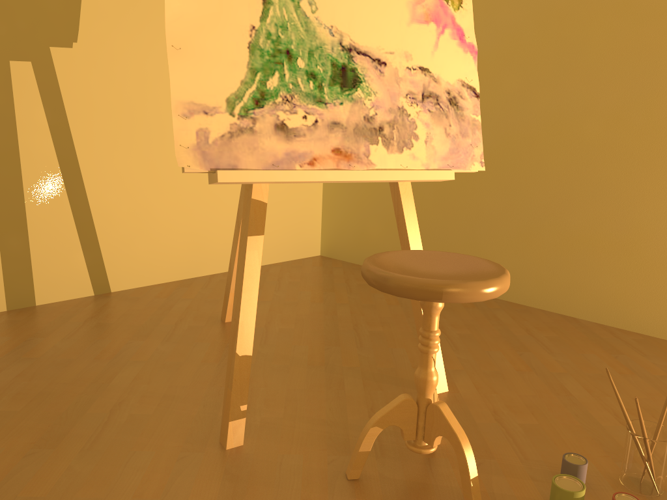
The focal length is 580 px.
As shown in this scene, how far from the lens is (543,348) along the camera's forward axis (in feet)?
7.87

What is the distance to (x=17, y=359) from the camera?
6.80 ft

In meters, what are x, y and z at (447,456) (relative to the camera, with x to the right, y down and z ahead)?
(0.31, 0.56, 1.56)

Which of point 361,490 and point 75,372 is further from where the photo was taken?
point 75,372

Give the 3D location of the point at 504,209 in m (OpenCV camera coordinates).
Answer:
(0.90, -0.21, 3.03)

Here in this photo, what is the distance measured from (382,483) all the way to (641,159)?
194 centimetres

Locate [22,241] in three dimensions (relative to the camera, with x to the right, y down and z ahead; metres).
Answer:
(-1.40, -0.04, 2.59)

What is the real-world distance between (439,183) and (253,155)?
1945mm

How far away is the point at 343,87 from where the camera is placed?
1671 millimetres

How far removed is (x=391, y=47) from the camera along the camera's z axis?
5.79 feet

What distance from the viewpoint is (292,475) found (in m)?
1.45

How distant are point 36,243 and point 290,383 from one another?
1.46 metres

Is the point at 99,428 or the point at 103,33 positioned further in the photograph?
the point at 103,33

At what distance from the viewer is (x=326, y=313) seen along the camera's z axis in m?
2.74

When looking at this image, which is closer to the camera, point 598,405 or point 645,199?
point 598,405

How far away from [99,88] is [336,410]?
1.92 metres

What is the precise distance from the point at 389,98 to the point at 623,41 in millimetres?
1432

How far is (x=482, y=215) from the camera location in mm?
3119

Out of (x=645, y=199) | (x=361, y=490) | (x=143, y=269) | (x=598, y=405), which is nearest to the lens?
(x=361, y=490)

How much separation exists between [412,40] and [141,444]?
1432mm

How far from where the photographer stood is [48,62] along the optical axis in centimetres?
255

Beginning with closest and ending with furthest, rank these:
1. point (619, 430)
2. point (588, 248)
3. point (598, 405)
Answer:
point (619, 430)
point (598, 405)
point (588, 248)

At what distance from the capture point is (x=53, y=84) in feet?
8.46
